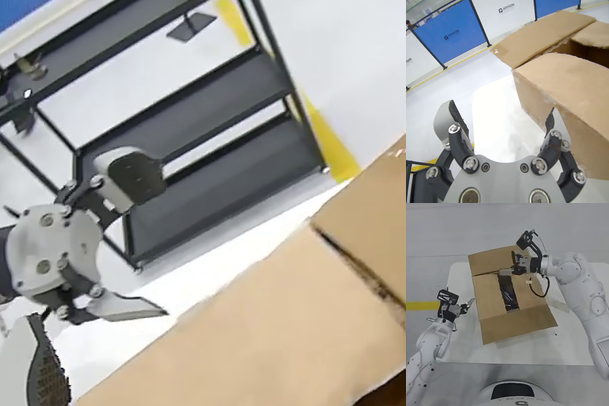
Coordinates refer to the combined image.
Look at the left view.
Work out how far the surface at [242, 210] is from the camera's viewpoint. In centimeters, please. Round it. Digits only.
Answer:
169
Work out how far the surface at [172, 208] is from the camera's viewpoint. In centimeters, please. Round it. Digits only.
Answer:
185
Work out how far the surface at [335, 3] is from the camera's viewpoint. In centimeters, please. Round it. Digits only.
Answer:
235
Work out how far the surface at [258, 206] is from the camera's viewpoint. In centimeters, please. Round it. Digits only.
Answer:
171
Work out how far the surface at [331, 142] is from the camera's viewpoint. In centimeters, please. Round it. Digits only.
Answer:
171
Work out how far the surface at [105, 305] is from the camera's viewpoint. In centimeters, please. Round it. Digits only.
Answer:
36
